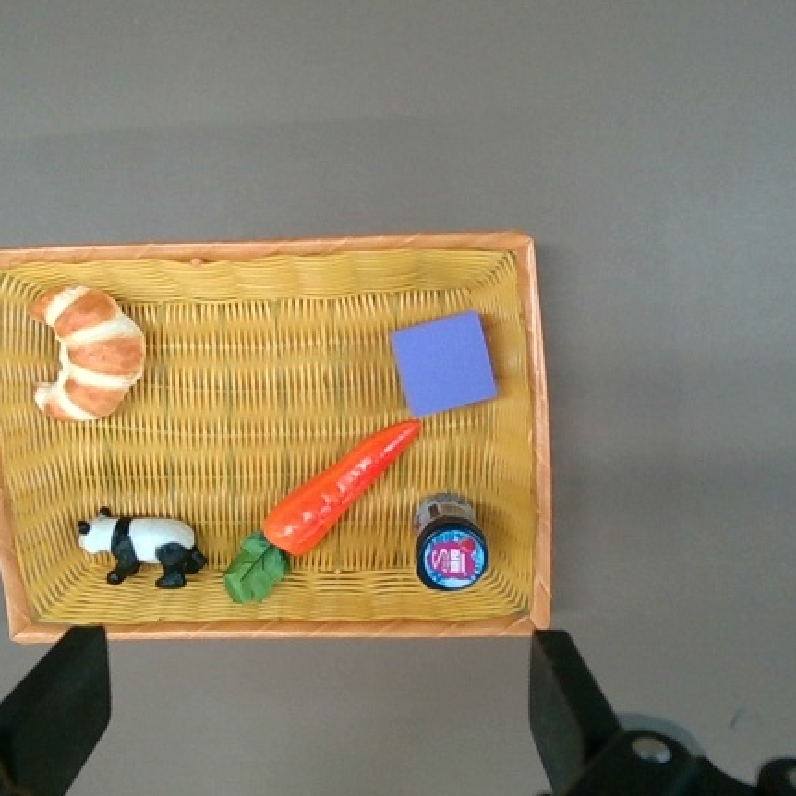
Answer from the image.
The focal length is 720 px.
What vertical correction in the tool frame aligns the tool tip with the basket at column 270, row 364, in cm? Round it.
6 cm up

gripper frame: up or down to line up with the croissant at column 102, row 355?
up

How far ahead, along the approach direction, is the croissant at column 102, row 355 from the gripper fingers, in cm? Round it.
35 cm

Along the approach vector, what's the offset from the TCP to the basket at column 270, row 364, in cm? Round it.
40 cm

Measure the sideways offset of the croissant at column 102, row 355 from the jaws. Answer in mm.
176 mm left

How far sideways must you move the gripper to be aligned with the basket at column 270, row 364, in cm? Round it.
6 cm left

